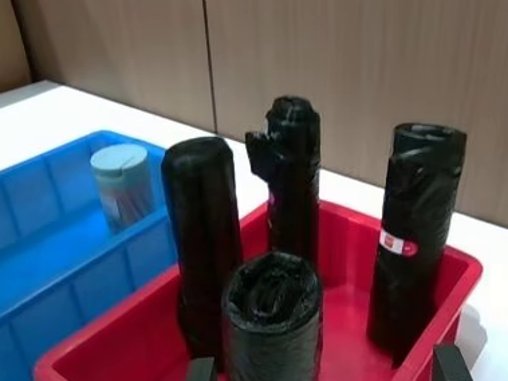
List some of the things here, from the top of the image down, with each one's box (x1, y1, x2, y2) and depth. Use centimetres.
1. black plastic bag roll: [245, 97, 320, 266], 36.7 cm
2. black plastic bag roll: [367, 123, 466, 366], 31.5 cm
3. black plastic bag roll: [161, 137, 243, 365], 29.1 cm

